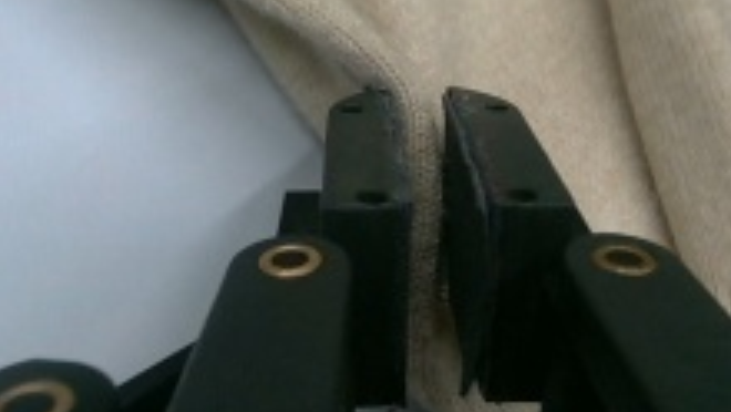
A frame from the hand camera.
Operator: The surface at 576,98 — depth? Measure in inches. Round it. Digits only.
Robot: 7
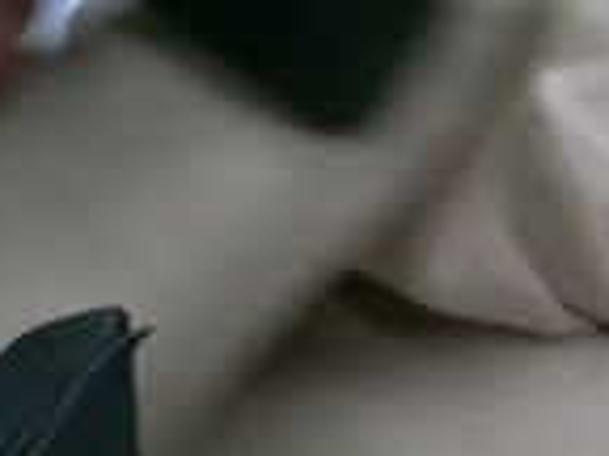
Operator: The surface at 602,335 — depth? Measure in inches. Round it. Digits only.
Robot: 9
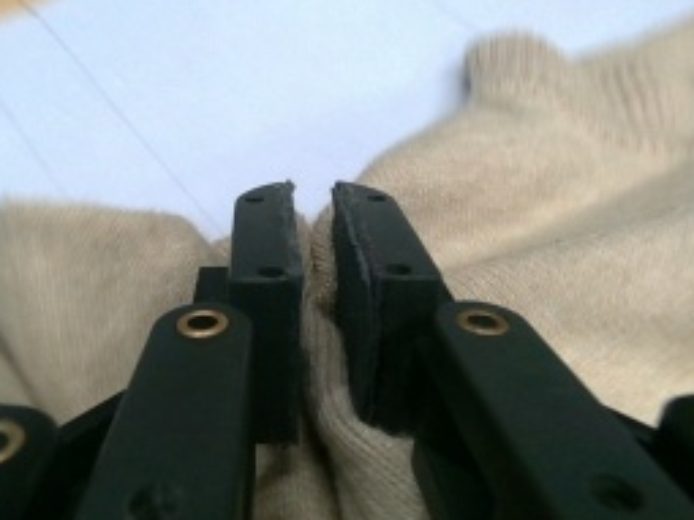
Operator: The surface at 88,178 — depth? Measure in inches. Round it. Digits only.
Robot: 7
